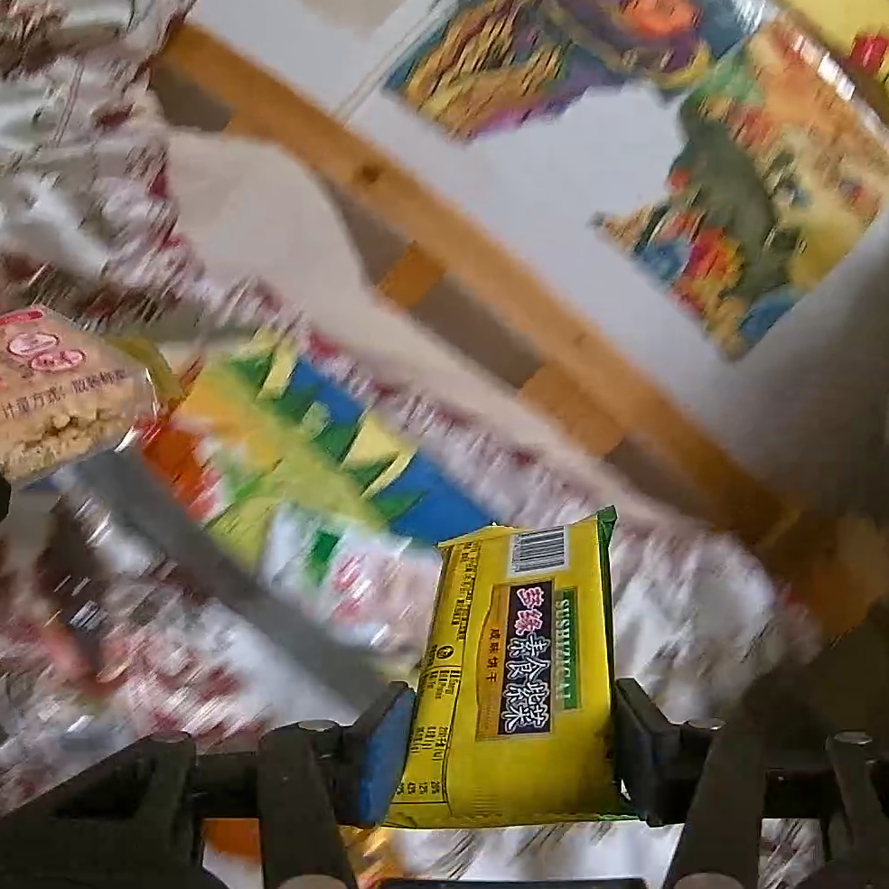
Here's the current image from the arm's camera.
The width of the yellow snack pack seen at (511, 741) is 4 cm.
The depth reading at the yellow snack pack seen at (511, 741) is 13 cm.
